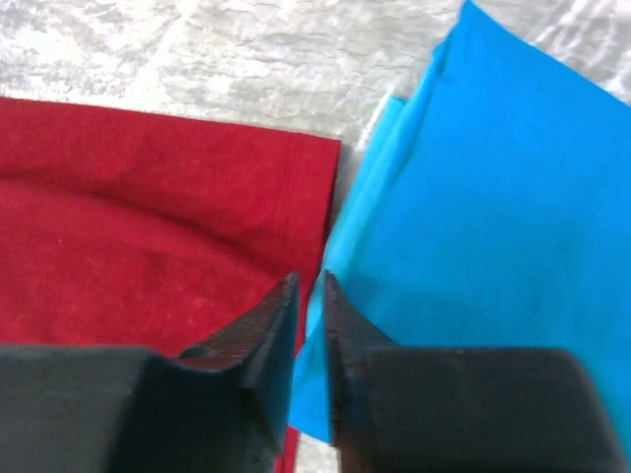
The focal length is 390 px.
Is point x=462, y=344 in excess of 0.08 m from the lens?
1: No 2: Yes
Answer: 2: Yes
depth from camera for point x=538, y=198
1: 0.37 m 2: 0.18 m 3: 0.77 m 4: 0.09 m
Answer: 2: 0.18 m
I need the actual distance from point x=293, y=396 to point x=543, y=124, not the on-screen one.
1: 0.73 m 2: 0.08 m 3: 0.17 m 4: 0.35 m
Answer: 3: 0.17 m
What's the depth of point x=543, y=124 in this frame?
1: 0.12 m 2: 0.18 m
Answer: 2: 0.18 m
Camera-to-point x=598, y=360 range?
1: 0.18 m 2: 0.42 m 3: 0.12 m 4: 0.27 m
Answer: 1: 0.18 m
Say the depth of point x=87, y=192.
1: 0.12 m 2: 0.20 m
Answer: 2: 0.20 m
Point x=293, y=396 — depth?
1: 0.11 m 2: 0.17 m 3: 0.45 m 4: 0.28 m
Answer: 2: 0.17 m
